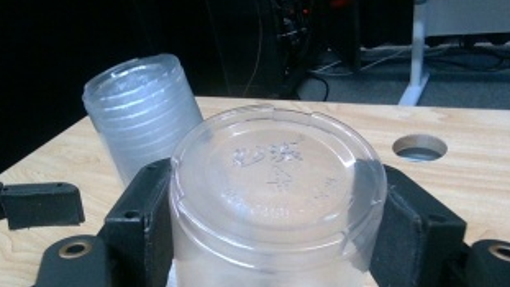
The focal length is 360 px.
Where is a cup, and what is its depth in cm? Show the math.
Position in the image: (277, 191)
Edge pixels: (173, 236), (373, 239)
Span in pixels = √((373 - 173)² + (239 - 236)²) = 200 px
Physical span ≈ 4.5 cm
Depth = focal length × physical span / span in pixels = 360 × 4.5 / 200 = 8.1 cm
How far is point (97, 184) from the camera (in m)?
0.453
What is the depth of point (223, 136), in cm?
9.6
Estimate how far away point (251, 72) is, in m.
1.632
